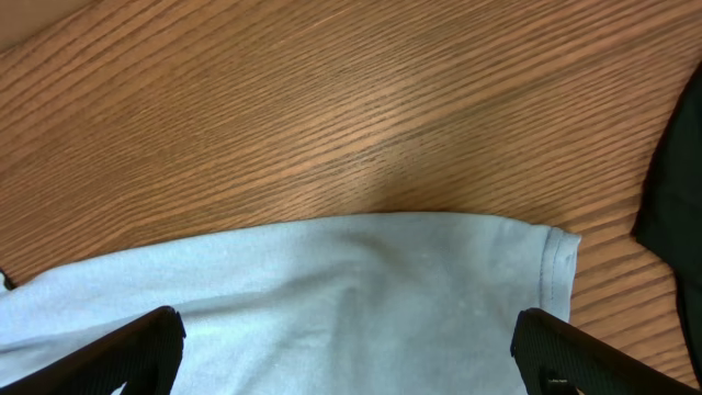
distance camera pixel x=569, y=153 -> Roughly 20.7 cm.
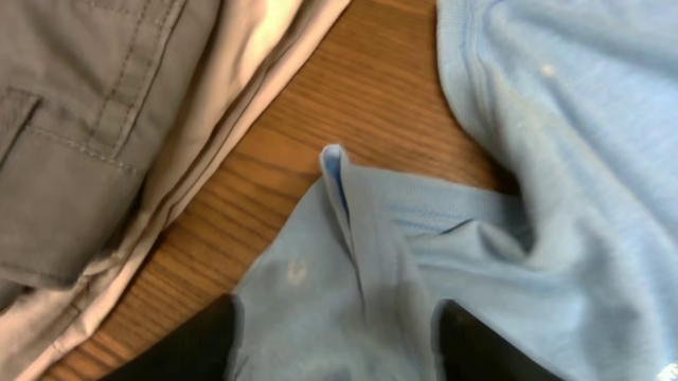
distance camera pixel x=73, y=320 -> Roughly 14.8 cm.
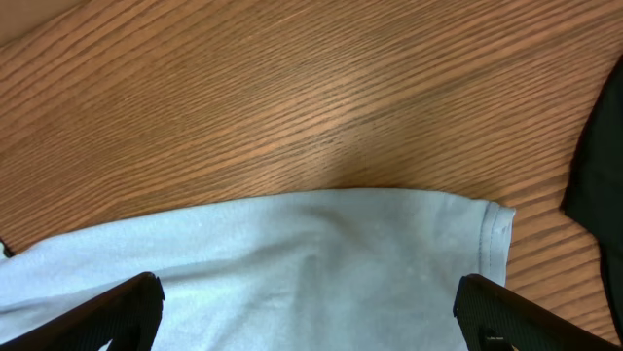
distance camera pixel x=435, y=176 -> Roughly 21.4 cm.
